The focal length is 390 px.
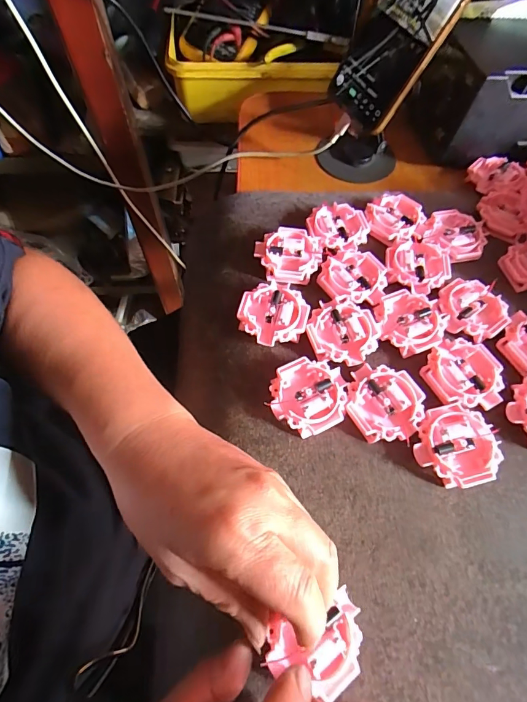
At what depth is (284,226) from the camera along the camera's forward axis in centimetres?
34.4

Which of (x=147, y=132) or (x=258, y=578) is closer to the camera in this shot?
(x=258, y=578)

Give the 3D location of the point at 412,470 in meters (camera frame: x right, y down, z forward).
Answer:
(0.100, 0.080, 0.264)

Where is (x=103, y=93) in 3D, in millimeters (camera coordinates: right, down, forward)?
(-191, -308, 471)

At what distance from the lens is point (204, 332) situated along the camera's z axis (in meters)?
0.318

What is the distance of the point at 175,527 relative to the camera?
18.1 centimetres

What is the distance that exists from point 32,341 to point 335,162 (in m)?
0.329

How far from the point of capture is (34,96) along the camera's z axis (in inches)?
25.44

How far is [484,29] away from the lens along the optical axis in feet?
1.321

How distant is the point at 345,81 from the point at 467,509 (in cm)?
37.0

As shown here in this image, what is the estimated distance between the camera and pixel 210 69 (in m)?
0.470

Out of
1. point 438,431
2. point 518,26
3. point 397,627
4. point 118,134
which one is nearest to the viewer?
point 397,627

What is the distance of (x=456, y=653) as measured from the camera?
0.220 m

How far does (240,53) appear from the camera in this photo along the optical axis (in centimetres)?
50.3

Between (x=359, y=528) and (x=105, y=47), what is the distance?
1.763ft

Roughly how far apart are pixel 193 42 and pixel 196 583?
1.955 ft

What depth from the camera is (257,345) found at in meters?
0.300

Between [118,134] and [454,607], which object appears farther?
[118,134]

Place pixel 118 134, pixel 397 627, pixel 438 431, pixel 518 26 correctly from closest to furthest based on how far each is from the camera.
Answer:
pixel 397 627, pixel 438 431, pixel 518 26, pixel 118 134

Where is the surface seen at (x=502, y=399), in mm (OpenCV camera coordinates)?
(169, 34, 278)

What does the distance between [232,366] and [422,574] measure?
0.181 m

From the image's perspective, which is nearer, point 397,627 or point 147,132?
point 397,627
